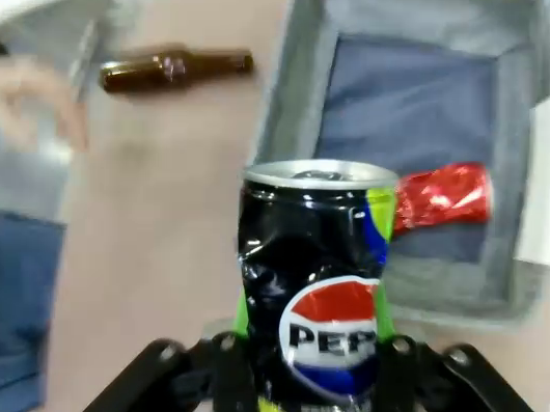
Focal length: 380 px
In camera coordinates, the point at x=155, y=202 has a depth of 40.6 cm.
When the point at x=272, y=184 and the point at x=148, y=115 are compared by camera distance, the farther is the point at x=148, y=115.
From where the picture was taken, the point at x=62, y=306 is about 42.8 cm away.
The point at x=454, y=180 sits 26.9 cm from the camera.
The distance from the point at x=423, y=160 to the point at x=272, y=184 is 25.7 cm.
